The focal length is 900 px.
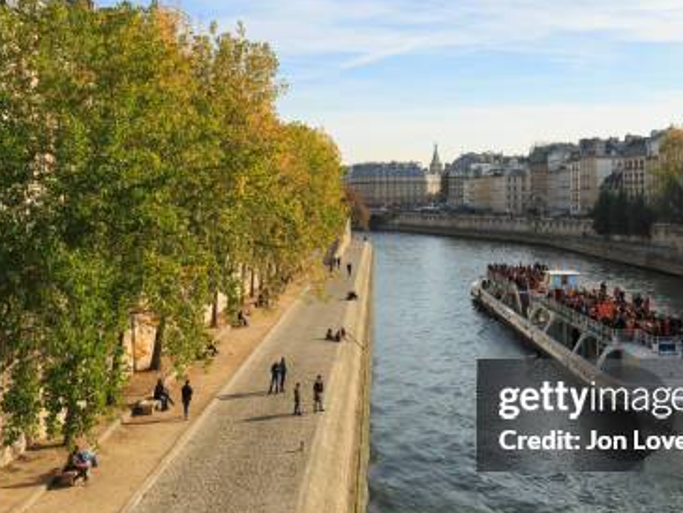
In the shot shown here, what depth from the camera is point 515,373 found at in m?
46.0

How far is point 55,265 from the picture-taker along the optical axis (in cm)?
1861

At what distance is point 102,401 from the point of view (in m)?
20.2

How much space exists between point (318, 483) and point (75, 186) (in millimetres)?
9037

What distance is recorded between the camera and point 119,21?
25.0 metres

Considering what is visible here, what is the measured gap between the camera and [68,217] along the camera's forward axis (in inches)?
779

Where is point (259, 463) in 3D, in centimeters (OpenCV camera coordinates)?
(-212, 537, 2340)

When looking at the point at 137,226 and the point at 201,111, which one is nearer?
the point at 137,226

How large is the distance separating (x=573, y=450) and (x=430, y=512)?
794 cm

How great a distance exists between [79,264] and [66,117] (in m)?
4.51

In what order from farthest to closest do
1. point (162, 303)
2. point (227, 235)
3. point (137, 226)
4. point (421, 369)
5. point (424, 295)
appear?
point (424, 295), point (421, 369), point (227, 235), point (162, 303), point (137, 226)

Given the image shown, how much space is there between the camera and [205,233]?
99.2ft

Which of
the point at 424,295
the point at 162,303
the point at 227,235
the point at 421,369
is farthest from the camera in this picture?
the point at 424,295

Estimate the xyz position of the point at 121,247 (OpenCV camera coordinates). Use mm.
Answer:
(-5342, -220, 22131)

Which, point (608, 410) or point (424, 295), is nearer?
point (608, 410)

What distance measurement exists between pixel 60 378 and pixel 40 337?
1.14 m

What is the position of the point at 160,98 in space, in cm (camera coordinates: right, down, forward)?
(-491, -428, 2490)

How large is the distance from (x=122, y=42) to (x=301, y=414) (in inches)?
488

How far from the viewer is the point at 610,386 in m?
35.8

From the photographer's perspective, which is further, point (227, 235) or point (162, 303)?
point (227, 235)

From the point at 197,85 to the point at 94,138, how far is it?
16.6 metres

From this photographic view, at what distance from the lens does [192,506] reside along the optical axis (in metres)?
20.3

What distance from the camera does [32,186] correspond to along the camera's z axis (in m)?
22.5
